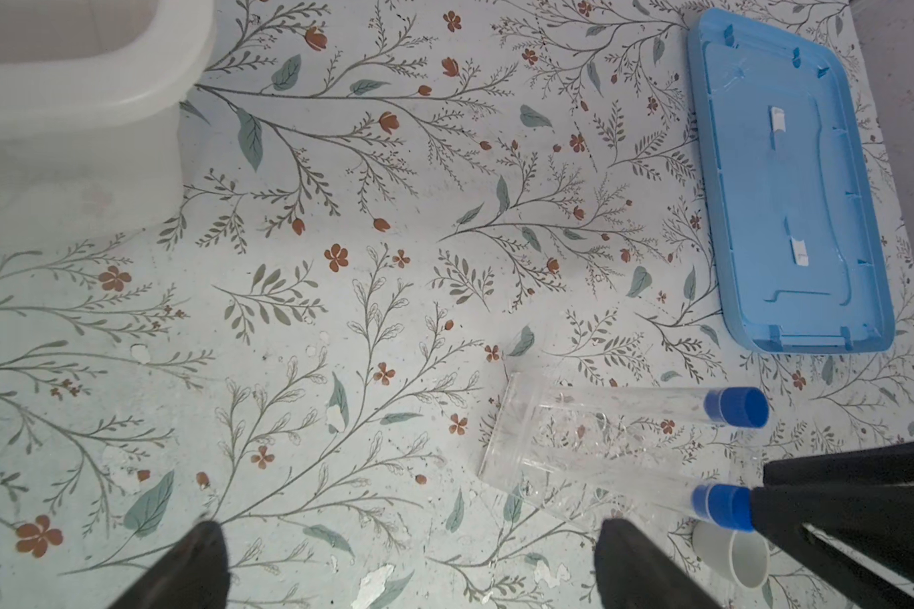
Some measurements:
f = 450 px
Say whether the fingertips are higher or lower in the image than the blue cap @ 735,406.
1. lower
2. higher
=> 1. lower
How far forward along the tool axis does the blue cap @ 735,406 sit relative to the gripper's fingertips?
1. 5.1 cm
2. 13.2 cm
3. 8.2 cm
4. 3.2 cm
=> 3. 8.2 cm
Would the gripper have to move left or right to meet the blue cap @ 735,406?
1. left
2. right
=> 2. right
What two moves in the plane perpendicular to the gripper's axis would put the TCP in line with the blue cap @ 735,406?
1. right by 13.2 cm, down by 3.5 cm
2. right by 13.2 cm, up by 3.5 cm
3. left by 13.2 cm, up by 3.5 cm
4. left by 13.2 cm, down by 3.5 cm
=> 1. right by 13.2 cm, down by 3.5 cm
